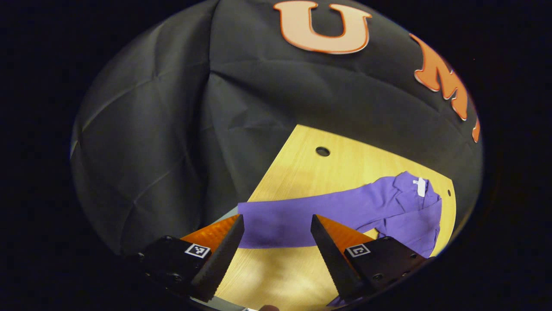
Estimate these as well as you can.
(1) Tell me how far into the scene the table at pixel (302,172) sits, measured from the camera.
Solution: 42.7 cm
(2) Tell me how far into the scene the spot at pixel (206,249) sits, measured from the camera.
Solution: 6.6 cm
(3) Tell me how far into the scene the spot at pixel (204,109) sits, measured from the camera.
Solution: 54.6 cm
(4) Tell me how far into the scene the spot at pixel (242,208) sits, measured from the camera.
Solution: 31.2 cm
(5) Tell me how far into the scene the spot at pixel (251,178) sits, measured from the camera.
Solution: 85.2 cm
